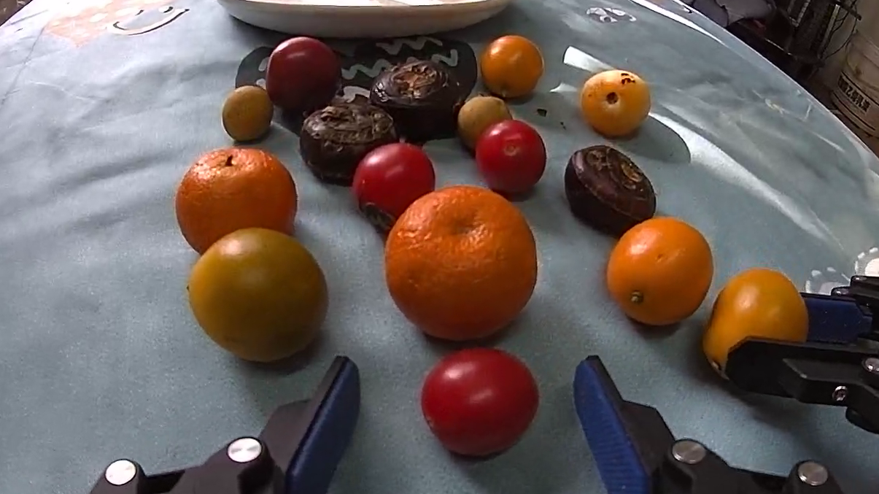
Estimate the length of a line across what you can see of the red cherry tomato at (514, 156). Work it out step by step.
Actual size ≈ 2.8 cm
Edges: (475, 156), (546, 156)
Size in pixels = 546 − 475 = 71 px
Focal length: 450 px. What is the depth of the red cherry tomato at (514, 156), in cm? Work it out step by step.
Distance = focal length × actual size / size in pixels = 450 × 2.8 / 71 = 17.7 cm
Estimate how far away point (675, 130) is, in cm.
24.0
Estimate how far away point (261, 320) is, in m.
0.107
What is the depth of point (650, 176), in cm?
21.4
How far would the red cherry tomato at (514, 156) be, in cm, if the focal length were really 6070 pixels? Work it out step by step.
Distance = focal length × actual size / size in pixels = 6070 × 2.8 / 71 = 239.4 cm
